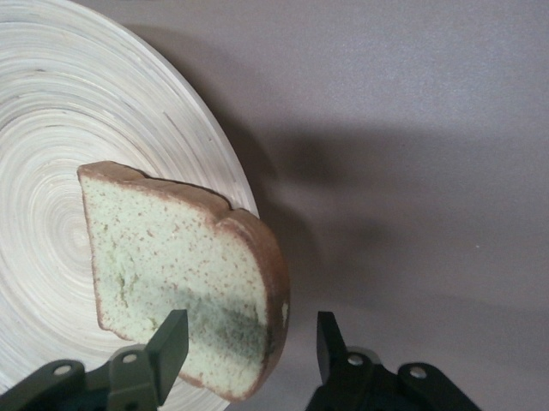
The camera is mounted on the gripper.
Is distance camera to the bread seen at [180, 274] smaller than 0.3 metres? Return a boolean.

True

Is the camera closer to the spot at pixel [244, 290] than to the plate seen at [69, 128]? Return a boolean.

True

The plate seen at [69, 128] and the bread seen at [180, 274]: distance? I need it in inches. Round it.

5 inches

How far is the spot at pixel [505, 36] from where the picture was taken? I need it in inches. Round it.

6 inches

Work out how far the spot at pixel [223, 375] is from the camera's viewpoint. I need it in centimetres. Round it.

17 centimetres

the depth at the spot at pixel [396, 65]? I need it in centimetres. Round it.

17 centimetres

